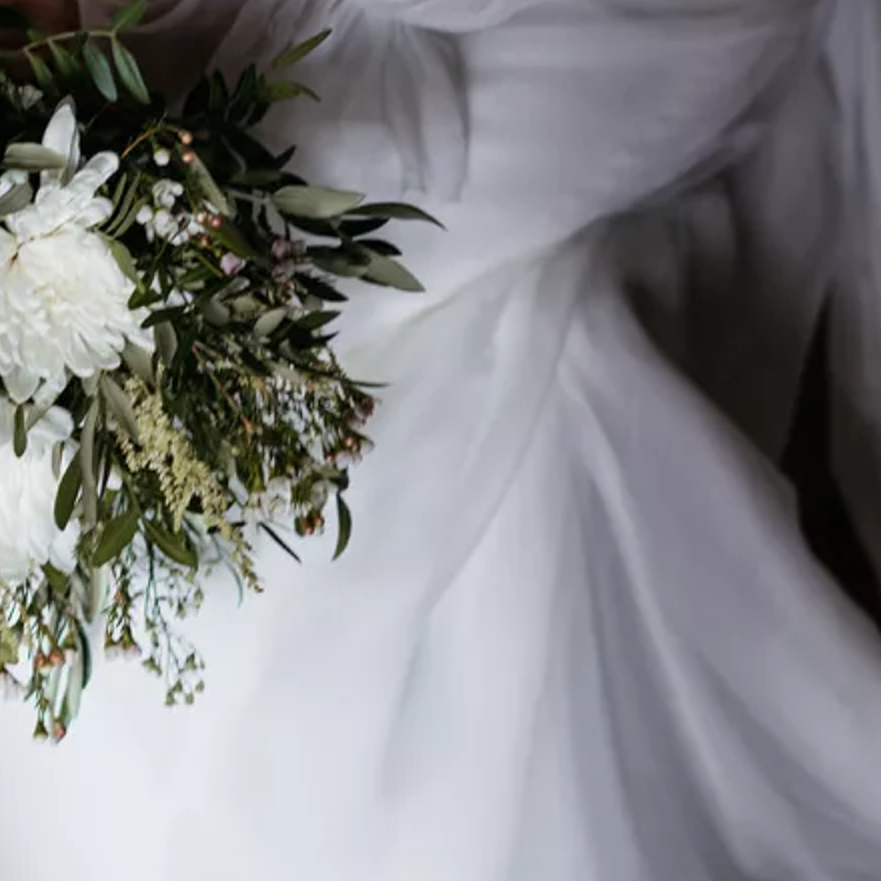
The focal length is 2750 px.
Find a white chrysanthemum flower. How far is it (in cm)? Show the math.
Pixel: (53, 279)
Opposite edges: (37, 397), (69, 107)
Apparent size = √((69 - 37)² + (397 - 107)²) = 292 px
Physical size ≈ 13.5 cm
Depth = focal length · physical size / apparent size = 2750 · 13.5 / 292 = 127.1 cm
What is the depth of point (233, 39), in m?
1.49
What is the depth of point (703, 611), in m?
1.59
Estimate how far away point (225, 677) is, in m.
1.52
